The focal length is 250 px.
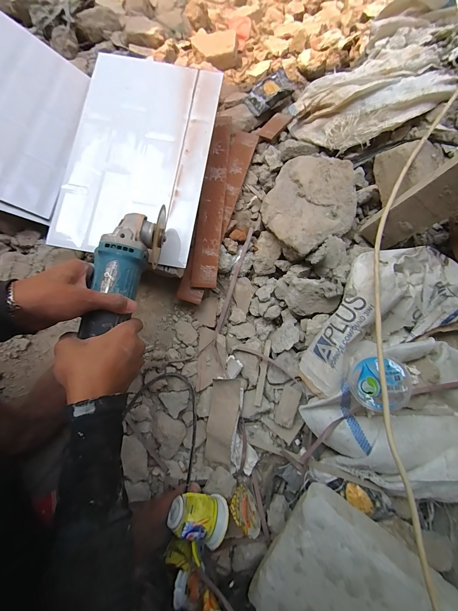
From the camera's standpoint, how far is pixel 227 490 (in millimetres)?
468

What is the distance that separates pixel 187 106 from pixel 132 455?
67.6 centimetres

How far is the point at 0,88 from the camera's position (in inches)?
18.64

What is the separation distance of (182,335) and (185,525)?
316 millimetres

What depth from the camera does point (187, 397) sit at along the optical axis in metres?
0.51

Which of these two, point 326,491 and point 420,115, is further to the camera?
point 420,115

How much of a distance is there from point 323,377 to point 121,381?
0.30 metres

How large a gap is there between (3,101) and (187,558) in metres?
0.89

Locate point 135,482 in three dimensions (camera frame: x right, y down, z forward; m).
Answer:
(-0.183, 0.346, 0.498)

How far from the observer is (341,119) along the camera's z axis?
1.581 ft

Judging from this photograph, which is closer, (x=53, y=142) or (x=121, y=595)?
(x=121, y=595)

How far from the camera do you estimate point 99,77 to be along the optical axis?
499mm

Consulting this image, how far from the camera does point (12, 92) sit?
48.4 cm

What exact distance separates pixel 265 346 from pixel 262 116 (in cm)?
53.4

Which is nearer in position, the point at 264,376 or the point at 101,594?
the point at 101,594

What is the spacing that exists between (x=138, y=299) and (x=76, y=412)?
30.4cm

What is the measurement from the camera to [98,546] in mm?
242

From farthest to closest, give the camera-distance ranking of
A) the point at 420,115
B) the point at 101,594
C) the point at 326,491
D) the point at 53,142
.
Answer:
the point at 53,142 > the point at 420,115 > the point at 326,491 > the point at 101,594

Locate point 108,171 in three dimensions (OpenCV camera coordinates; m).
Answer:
(-0.222, -0.248, 0.472)

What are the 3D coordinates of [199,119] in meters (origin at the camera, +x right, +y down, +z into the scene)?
(-0.056, -0.353, 0.483)

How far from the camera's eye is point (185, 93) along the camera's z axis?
1.594 ft

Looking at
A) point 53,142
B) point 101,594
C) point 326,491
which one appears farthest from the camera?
point 53,142

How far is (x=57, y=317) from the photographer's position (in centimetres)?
31.1
